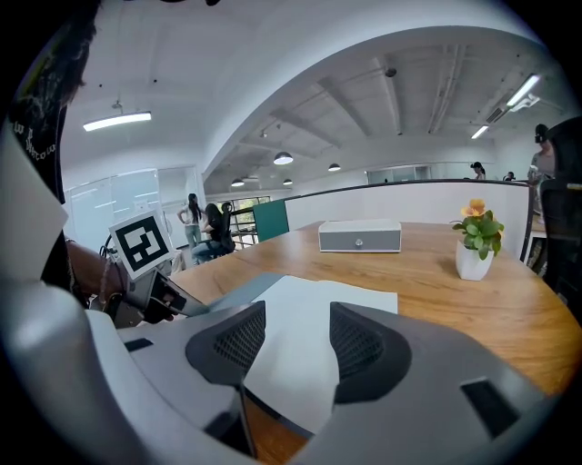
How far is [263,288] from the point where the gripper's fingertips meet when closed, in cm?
18.7

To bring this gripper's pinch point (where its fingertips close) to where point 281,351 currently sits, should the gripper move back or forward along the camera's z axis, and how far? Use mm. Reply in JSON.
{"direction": "forward", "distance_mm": 23}

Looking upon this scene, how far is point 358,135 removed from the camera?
4.330 meters

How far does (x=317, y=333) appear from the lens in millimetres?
151

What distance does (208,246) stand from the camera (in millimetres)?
2067

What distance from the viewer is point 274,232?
1604mm

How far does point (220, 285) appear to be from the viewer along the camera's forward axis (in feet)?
1.021

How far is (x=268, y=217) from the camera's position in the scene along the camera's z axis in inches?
63.15

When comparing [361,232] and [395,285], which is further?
[361,232]

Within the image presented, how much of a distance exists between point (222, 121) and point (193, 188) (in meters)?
1.945

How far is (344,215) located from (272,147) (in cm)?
442.6

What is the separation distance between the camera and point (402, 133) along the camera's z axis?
11.202 ft

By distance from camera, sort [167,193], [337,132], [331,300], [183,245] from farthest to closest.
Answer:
[337,132], [183,245], [167,193], [331,300]

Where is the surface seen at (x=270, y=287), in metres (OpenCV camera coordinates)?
(-0.048, 0.109, 0.268)

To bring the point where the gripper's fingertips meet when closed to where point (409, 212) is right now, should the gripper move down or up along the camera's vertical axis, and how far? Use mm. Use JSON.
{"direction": "up", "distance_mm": 175}

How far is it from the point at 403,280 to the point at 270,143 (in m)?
5.062

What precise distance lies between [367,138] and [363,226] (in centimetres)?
589.0

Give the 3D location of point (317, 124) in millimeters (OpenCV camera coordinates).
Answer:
(752, -3446, 3643)

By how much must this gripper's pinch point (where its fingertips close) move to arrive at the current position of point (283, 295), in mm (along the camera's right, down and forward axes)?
(-12, 60, 131)

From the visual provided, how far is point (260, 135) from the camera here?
3443 mm

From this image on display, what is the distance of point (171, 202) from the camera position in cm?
307.9

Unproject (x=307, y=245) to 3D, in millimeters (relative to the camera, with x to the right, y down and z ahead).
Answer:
(54, 46, 534)

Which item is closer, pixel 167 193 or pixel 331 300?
pixel 331 300

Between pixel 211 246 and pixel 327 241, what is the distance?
2.225 metres

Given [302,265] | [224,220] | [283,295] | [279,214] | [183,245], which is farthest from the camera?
[183,245]

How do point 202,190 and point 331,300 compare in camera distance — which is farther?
point 202,190

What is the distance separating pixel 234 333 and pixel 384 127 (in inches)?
242.74
